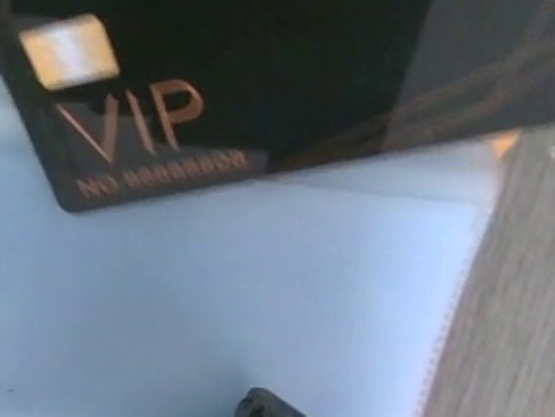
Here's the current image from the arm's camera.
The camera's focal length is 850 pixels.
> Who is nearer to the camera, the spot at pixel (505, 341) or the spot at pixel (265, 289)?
the spot at pixel (265, 289)
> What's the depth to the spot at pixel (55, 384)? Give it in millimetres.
135 mm
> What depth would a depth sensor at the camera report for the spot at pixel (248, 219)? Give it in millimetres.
135 mm
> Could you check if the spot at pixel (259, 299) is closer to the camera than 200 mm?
yes
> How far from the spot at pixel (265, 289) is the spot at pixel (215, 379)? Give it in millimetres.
18 mm
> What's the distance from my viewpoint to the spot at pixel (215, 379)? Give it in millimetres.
143 mm
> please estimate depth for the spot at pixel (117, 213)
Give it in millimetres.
128 mm
